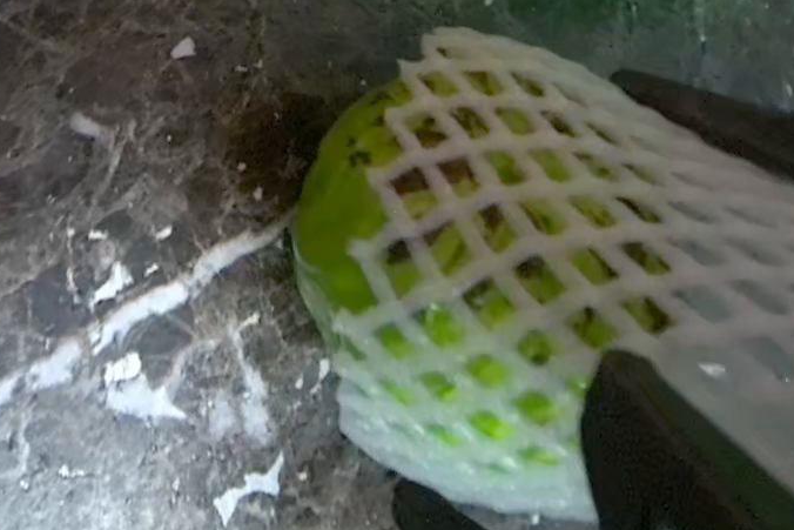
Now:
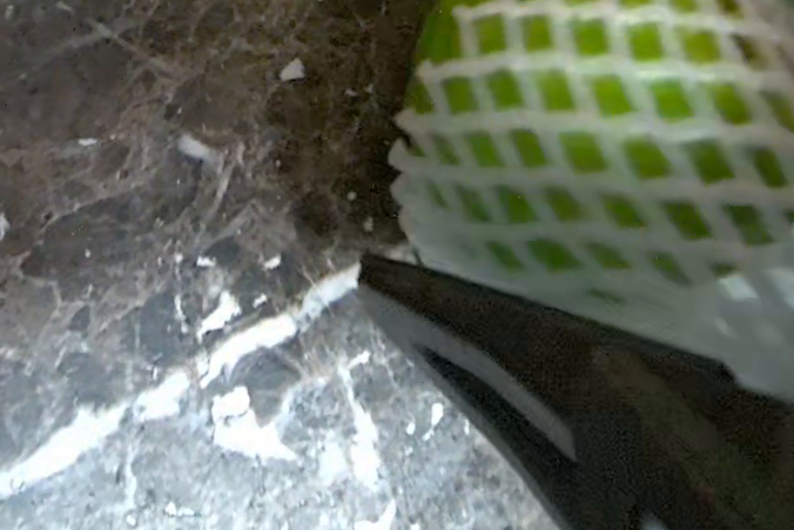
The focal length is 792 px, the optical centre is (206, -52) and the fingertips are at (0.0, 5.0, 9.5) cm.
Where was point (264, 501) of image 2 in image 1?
[156, 458]
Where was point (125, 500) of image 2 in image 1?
[18, 465]
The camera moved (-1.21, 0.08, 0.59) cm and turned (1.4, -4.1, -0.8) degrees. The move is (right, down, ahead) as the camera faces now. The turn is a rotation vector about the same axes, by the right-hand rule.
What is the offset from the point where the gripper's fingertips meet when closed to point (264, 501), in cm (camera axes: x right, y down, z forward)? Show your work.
In image 1: (156, 458)
Lens distortion: small
Corrected for the turn = (156, 458) rotated by (-1.4, 4.1, 0.8) degrees = (205, 484)
Shift in x = 205 − 264 = -59 px
Pixels from centre = 205 − 206 = -1 px
Depth = (focal length × move right − pixels from centre × move ahead) ÷ shift = (792 × (-1.21) − (-1) × 0.59) ÷ (-59) = (-958.32 − (-0.59)) ÷ (-59) = -957.73 ÷ (-59) = 16.2 cm
Right of the camera ≈ 1.2 cm
Down from the camera ≈ 10.6 cm
Offset = (right, down, depth) − fingertips = (1.2, 10.6, 16.2) − (0.0, 5.0, 9.5) = (1.2, 5.6, 6.7) cm
Between the fingers? no
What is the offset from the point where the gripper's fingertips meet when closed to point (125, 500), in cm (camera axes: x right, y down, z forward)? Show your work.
In image 1: (18, 465)
Lens distortion: small
Corrected for the turn = (18, 465) rotated by (-1.4, 4.1, 0.8) degrees = (67, 483)
Shift in x = 67 − 125 = -58 px
Pixels from centre = 67 − 206 = -139 px
Depth = (focal length × move right − pixels from centre × move ahead) ÷ shift = (792 × (-1.21) − (-139) × 0.59) ÷ (-58) = (-958.32 − (-82.01)) ÷ (-58) = -876.31 ÷ (-58) = 15.1 cm
Right of the camera ≈ -1.5 cm
Down from the camera ≈ 9.9 cm
Offset = (right, down, depth) − fingertips = (-1.5, 9.9, 15.1) − (0.0, 5.0, 9.5) = (-1.5, 4.9, 5.6) cm
Between the fingers? no
